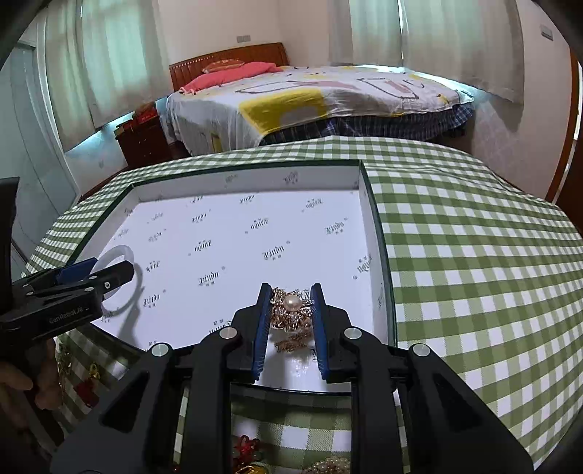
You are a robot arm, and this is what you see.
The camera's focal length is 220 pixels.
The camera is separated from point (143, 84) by 146 centimeters.
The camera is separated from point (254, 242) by 20 centimeters.
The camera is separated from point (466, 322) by 12 centimeters.
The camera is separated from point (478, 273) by 14 centimeters.
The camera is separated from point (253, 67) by 165 centimeters.
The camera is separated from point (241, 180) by 25 centimeters.
